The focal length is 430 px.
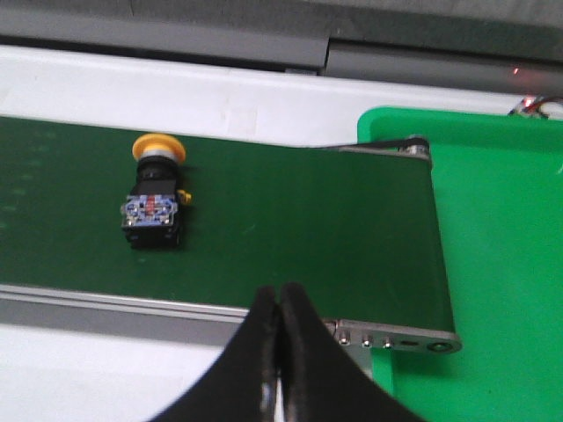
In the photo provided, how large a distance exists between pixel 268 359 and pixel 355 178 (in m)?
0.278

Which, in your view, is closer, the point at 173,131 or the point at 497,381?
the point at 497,381

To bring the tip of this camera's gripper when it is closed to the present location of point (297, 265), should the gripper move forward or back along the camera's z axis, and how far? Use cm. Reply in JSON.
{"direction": "forward", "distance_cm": 18.0}

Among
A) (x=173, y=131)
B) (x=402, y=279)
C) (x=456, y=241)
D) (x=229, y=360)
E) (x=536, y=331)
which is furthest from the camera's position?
(x=173, y=131)

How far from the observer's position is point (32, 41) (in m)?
0.533

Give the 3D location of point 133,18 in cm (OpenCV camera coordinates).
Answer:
(-16.2, -20.4, 48.8)

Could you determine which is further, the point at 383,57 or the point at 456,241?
the point at 383,57

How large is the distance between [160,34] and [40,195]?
0.269 m

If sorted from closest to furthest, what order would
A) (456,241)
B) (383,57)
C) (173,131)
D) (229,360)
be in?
(229,360), (456,241), (173,131), (383,57)

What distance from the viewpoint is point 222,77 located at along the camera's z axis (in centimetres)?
52.0

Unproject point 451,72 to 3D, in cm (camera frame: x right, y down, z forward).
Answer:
(20.6, -15.2, 51.8)

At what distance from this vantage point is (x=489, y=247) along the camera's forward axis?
395 millimetres

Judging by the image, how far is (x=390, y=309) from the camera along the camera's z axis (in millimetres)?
281

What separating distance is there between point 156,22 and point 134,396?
38.6 centimetres

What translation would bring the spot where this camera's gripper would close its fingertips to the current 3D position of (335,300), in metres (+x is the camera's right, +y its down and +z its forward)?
(0.034, 0.033, 0.167)

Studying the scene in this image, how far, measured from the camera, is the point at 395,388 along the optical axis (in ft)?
1.019

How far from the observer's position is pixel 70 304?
11.22 inches

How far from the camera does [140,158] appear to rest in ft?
1.038

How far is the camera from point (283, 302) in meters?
0.099

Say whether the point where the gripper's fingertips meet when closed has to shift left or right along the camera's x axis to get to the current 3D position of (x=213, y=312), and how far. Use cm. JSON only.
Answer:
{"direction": "left", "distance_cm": 4.5}

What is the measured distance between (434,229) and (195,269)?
0.175 meters

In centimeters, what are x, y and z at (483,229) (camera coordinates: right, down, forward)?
(19.2, 2.6, 40.8)

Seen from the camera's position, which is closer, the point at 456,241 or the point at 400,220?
the point at 400,220

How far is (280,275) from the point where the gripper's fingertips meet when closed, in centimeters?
17.6

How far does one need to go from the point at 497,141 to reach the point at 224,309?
1.149 feet

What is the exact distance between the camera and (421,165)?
1.170 ft

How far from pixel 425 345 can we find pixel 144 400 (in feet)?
0.637
